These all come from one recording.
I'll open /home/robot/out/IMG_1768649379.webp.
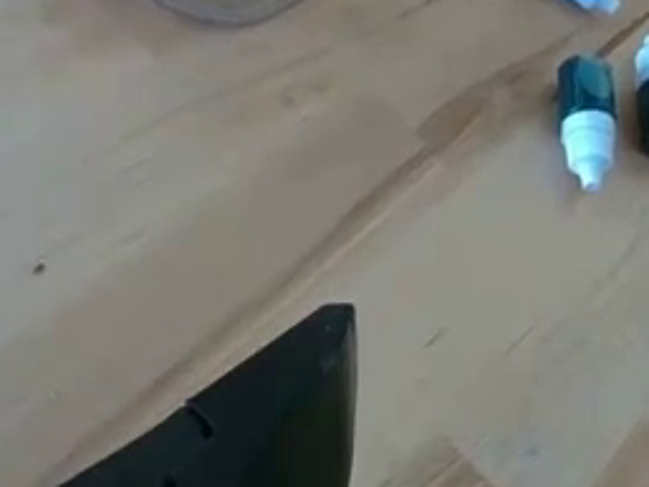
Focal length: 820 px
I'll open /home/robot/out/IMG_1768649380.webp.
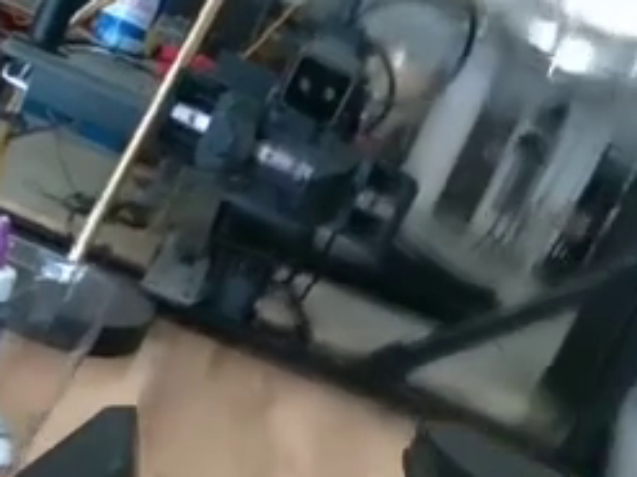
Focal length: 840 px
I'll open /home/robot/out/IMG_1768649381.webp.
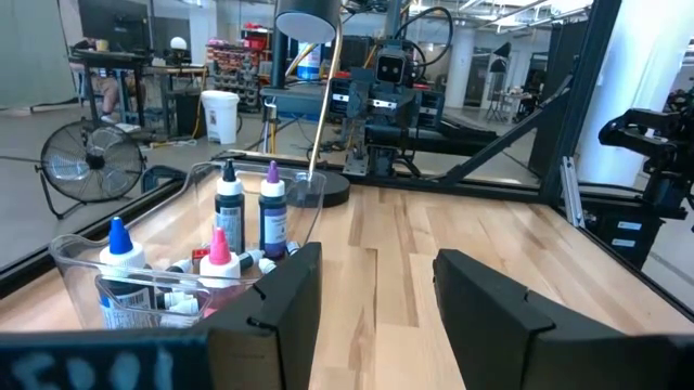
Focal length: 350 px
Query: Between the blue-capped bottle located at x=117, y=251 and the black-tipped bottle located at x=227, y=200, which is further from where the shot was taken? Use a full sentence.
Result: Of the black-tipped bottle located at x=227, y=200 and the blue-capped bottle located at x=117, y=251, the one with the larger depth is the black-tipped bottle.
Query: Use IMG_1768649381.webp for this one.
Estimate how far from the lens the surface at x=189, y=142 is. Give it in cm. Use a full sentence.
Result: Measured from the camera, the surface at x=189, y=142 is 321.3 centimetres away.
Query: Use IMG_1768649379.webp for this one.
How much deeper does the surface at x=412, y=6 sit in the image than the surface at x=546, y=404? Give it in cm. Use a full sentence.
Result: The depth of the surface at x=412, y=6 exceeds that of the surface at x=546, y=404 by 5.2 centimetres.
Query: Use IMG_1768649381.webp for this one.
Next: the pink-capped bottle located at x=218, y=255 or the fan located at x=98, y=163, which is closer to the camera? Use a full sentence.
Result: Checking the pink-capped bottle located at x=218, y=255 against the fan located at x=98, y=163, the one with less depth is the pink-capped bottle.
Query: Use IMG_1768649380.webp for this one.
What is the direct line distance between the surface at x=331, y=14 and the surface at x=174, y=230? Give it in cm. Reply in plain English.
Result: Straight-line distance, the surface at x=331, y=14 to the surface at x=174, y=230: 19.0 centimetres.
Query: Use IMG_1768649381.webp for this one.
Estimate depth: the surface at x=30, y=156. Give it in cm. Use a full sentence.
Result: In camera coordinates, the surface at x=30, y=156 has a depth of 242.5 centimetres.
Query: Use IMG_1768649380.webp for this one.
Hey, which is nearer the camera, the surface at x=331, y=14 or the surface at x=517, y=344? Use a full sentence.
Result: Of the surface at x=331, y=14 and the surface at x=517, y=344, nearest the camera position is the surface at x=331, y=14.
